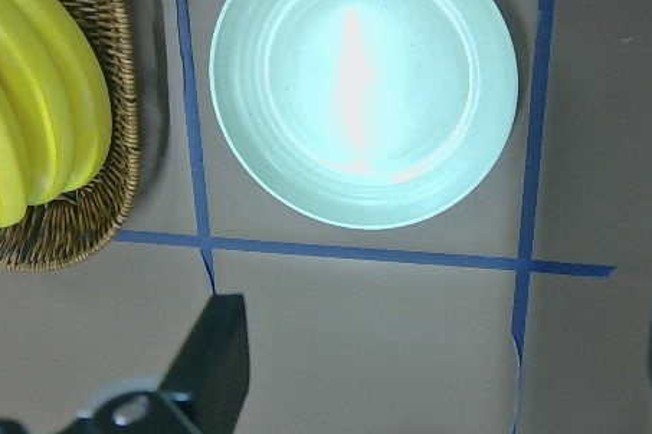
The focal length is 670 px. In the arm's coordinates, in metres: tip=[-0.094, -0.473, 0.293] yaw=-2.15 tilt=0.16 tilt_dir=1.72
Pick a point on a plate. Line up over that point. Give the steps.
Plate: pixel (363, 72)
Going straight down, the gripper lands at: (479, 71)
Error right in the image: about -0.075 m
Error up in the image: about -0.002 m
Image right, in the arm's axes = (cos(yaw), sin(yaw)) = (cos(-2.15), sin(-2.15)) = (-0.547, -0.837)
Image up, in the arm's axes = (-sin(yaw), cos(yaw)) = (0.837, -0.547)
Move = error right * image right + error up * image up = -0.075 * (-0.547, -0.837) + (-0.002) * (0.837, -0.547) = (0.039, 0.064) m
Target = tip + move = (-0.094, -0.473) + (0.039, 0.064) = (-0.055, -0.409) m
Distance to move = sqrt(0.039^2 + 0.064^2) = 0.075 m
Lined up before moving (within 0.02 m)? 0.075 >= 0.02, so no
